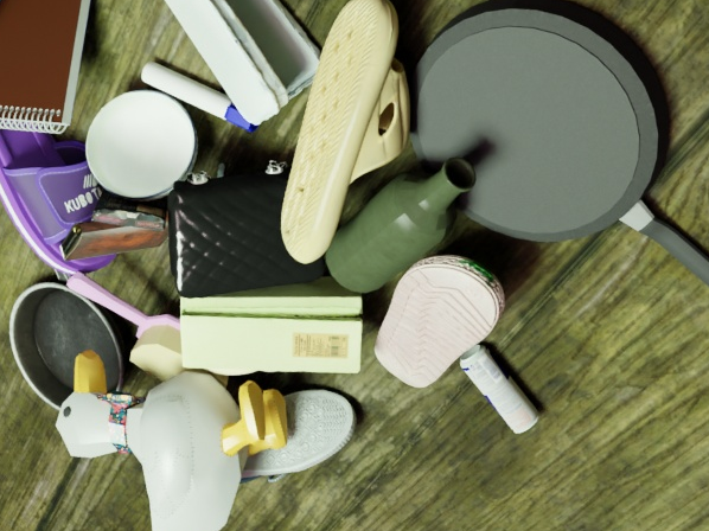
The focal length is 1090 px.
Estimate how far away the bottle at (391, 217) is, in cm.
100.6
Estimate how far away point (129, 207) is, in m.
1.147
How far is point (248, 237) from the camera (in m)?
1.055
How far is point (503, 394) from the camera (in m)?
1.085
